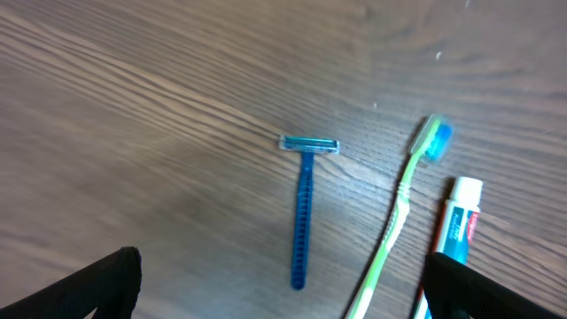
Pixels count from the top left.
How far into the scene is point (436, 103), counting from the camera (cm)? 23 centimetres
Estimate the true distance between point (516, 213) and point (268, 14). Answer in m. 0.25 metres
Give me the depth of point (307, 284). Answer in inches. 9 inches
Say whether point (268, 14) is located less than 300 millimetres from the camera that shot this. Yes
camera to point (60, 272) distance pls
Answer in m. 0.23 metres
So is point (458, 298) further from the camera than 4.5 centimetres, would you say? Yes
